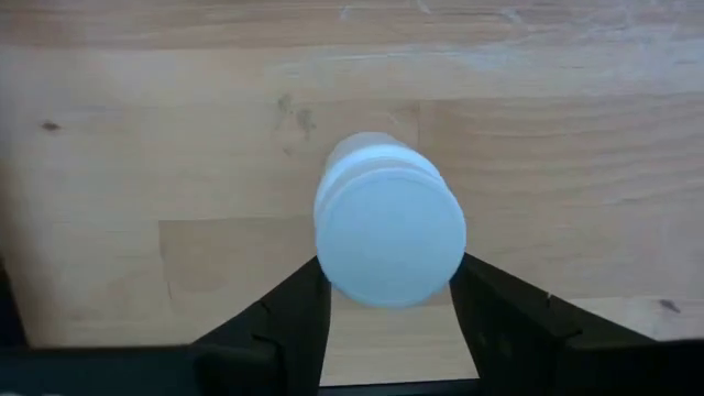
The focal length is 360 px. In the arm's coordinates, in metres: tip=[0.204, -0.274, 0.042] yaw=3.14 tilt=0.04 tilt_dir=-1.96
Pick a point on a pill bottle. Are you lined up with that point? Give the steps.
Pill bottle: pixel (391, 232)
Where the gripper would land: (387, 263)
Gap right in the picture ≈ -0.001 m
Gap up in the picture ≈ 0.018 m
Picture right, in the arm's axes = (cos(yaw), sin(yaw)) = (cos(3.14), sin(3.14)) = (-1.000, 0.002)
Picture up, in the arm's axes = (-sin(yaw), cos(yaw)) = (-0.002, -1.000)
Move = gap right × picture right + gap up × picture up = -0.001 × (-1.000, 0.002) + 0.018 × (-0.002, -1.000) = (0.001, -0.018) m
New position = tip + move = (0.204, -0.274) + (0.001, -0.018) = (0.205, -0.292) m
Length of the move = √(0.001² + (-0.018)²) = 0.018 m
Lined up (within 0.02 m)? 0.018 < 0.02, so yes
